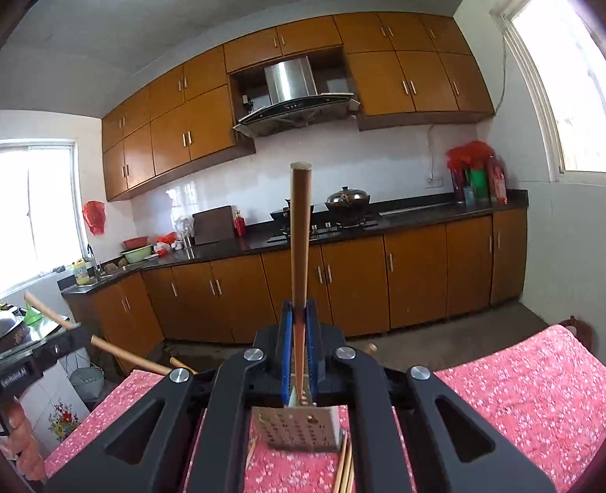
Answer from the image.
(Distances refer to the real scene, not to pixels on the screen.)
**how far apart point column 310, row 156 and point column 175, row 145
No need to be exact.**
1.1 m

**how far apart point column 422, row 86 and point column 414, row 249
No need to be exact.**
1.2 m

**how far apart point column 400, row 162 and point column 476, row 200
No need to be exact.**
0.7 m

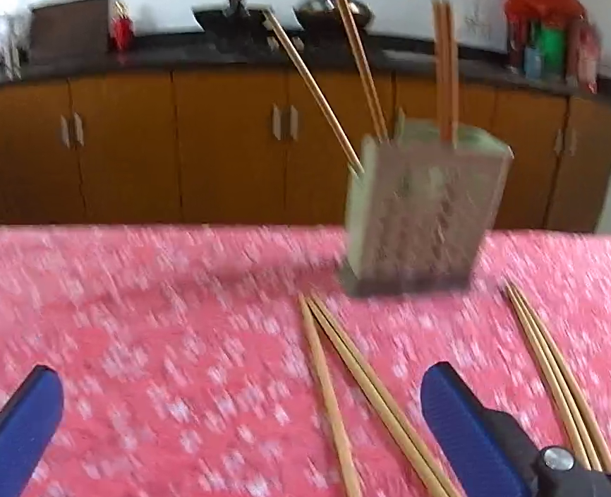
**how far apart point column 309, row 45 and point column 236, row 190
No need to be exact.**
0.6 m

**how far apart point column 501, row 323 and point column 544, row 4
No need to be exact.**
2.0 m

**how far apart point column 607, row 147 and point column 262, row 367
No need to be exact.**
2.0 m

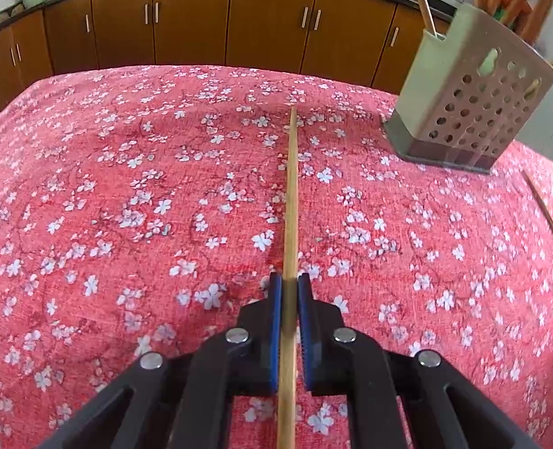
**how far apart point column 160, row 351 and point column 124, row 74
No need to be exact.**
0.3 m

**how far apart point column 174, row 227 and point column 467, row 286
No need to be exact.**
0.2 m

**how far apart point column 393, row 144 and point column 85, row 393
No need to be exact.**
0.3 m

